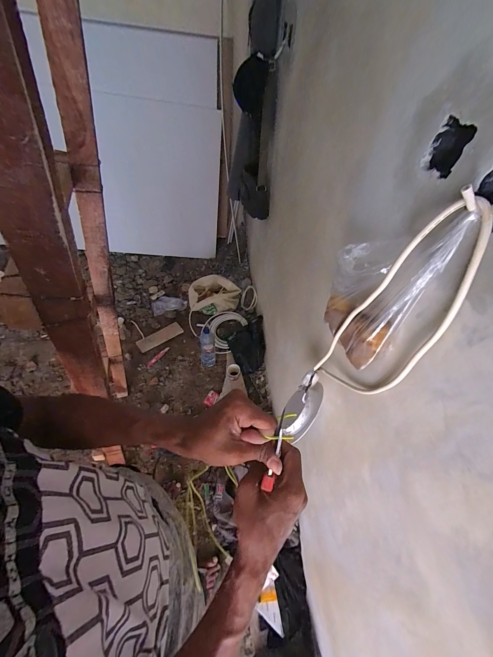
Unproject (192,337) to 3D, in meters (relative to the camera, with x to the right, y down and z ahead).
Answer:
(-0.351, 0.057, 1.713)

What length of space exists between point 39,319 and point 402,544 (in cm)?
65.9

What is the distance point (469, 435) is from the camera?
31.4cm

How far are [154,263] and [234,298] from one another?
2.534 ft

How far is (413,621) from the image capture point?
16.36 inches

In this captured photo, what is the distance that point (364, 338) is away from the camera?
436 mm

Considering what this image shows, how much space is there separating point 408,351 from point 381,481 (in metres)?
0.256

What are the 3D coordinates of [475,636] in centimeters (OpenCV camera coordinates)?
(27.1, 36.5, 31.3)

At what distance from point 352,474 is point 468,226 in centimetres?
52.8

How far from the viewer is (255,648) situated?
35.90 inches

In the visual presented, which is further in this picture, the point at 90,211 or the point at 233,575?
the point at 90,211

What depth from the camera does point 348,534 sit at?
0.621 m

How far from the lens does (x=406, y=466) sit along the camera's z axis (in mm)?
421

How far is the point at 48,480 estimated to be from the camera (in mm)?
237

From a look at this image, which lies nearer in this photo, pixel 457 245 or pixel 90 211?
pixel 457 245

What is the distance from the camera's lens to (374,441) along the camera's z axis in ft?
1.658

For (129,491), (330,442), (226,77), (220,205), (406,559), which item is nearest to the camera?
(129,491)

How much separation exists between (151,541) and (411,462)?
1.291ft

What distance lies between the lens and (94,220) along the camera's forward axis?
25.77 inches

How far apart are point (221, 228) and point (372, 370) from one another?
6.014 ft

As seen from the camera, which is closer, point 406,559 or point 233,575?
point 233,575

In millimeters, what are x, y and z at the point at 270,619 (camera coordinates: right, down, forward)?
(83, 1011, 920)

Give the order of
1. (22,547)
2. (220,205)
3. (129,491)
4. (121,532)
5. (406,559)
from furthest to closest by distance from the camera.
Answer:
1. (220,205)
2. (406,559)
3. (129,491)
4. (121,532)
5. (22,547)
